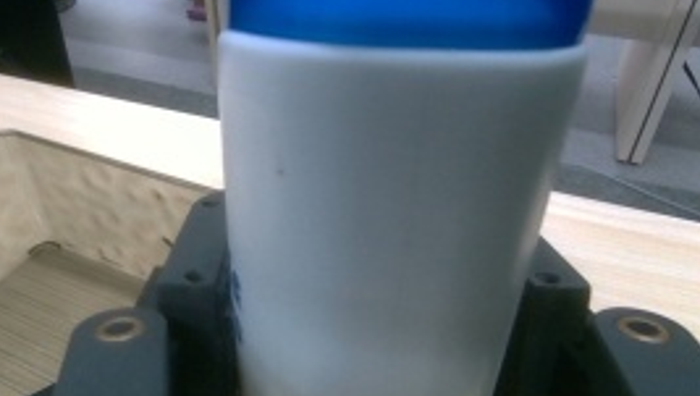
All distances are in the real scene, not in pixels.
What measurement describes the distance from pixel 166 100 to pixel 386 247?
177.2 cm

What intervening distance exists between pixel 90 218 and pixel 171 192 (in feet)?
0.211

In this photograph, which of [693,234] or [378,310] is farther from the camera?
[693,234]

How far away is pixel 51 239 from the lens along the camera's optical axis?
312 millimetres

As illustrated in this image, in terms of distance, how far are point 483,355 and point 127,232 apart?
25.1cm

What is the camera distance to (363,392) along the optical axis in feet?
0.228

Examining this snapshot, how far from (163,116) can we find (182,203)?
199 mm

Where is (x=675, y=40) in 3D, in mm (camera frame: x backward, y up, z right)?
(-1330, 349, 714)

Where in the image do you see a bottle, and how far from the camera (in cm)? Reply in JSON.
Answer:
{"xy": [402, 274], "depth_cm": 6.1}

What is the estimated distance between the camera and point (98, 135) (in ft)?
1.353

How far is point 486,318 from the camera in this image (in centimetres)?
6.9

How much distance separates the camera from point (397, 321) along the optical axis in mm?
64

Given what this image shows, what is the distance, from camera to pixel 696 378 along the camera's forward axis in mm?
65

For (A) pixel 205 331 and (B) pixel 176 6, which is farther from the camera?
(B) pixel 176 6

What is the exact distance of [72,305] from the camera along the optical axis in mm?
283

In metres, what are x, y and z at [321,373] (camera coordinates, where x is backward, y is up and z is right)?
(-0.069, -0.021, -0.004)

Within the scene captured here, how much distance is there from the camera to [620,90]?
170.4 cm

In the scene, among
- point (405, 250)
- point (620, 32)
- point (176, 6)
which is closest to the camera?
point (405, 250)
